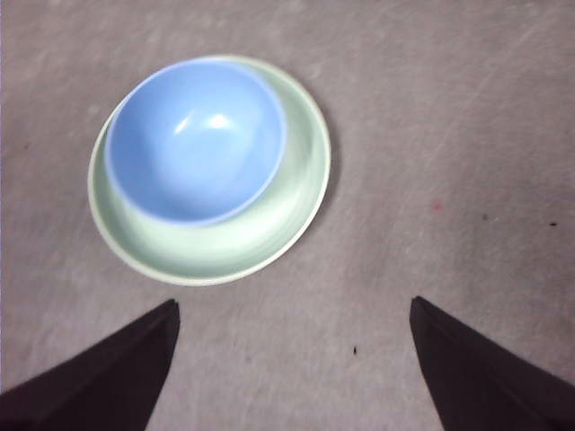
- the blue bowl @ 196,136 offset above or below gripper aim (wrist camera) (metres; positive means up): 0.004
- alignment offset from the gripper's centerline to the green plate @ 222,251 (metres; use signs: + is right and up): -0.060, -0.078
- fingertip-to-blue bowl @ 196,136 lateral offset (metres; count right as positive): -0.091
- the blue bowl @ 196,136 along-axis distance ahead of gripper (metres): 0.269
